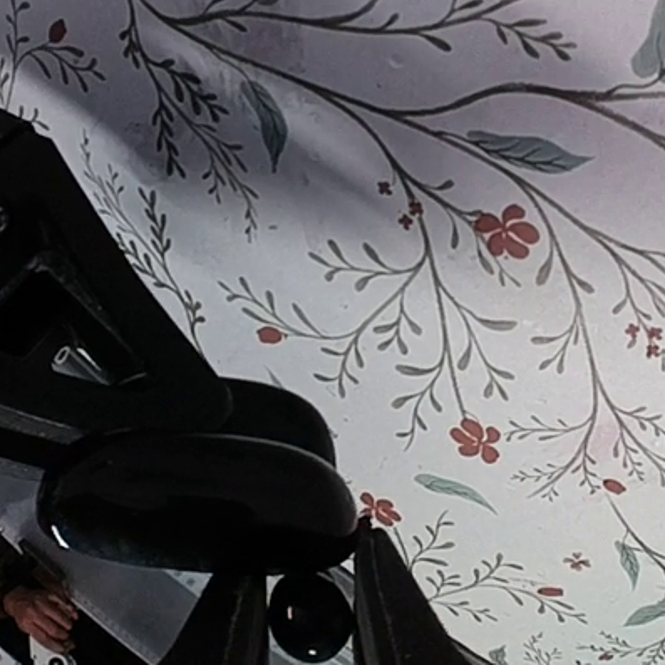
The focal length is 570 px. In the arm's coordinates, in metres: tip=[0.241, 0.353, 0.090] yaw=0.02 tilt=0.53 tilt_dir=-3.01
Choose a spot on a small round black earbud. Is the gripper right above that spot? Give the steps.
Small round black earbud: pixel (310, 608)
Spot straight below the gripper: (451, 321)
Offset right in the picture ≈ 0.010 m, after correcting for the viewing angle (in raw pixels, the point is left of the landing spot)
Offset up in the picture ≈ 0.016 m, after correcting for the viewing angle (in raw pixels, the point is below the landing spot)
Picture right, in the arm's axes = (cos(yaw), sin(yaw)) = (cos(0.02), sin(0.02)) = (1.000, 0.020)
Picture up, in the arm's axes = (-sin(yaw), cos(yaw)) = (-0.020, 1.000)
Move = offset right × picture right + offset up × picture up = 0.010 × (1.000, 0.020) + 0.016 × (-0.020, 1.000) = (0.010, 0.016) m
New position = tip + move = (0.241, 0.353) + (0.010, 0.016) = (0.251, 0.369) m
Distance to move = √(0.010² + 0.016²) = 0.019 m
Lined up (within 0.02 m)? 0.019 < 0.02, so yes
